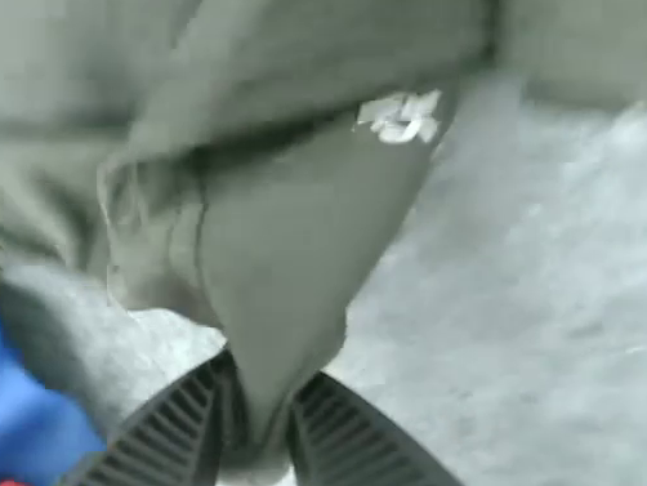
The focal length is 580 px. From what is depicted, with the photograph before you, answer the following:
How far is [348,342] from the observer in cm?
19.4

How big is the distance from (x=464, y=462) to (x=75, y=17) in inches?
7.32

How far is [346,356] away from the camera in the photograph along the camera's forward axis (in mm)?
195

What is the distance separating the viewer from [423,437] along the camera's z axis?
19.6 centimetres

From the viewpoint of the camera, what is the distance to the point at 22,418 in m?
0.182

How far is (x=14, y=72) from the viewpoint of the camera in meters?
0.173

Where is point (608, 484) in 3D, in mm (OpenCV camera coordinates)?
(93, 79, 194)

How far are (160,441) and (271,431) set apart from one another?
0.028m

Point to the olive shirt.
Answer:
(306,214)

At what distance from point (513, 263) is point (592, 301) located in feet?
0.088

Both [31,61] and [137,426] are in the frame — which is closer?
[137,426]

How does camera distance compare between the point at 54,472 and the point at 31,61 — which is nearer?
the point at 31,61

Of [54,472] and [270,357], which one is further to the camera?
[54,472]

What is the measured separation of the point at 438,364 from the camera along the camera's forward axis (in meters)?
0.193

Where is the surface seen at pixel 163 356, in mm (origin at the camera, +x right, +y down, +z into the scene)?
(-56, 39, 198)

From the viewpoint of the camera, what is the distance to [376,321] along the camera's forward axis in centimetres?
19.2

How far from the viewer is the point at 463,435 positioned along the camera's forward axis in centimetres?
19.5

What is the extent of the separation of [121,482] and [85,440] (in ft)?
0.408
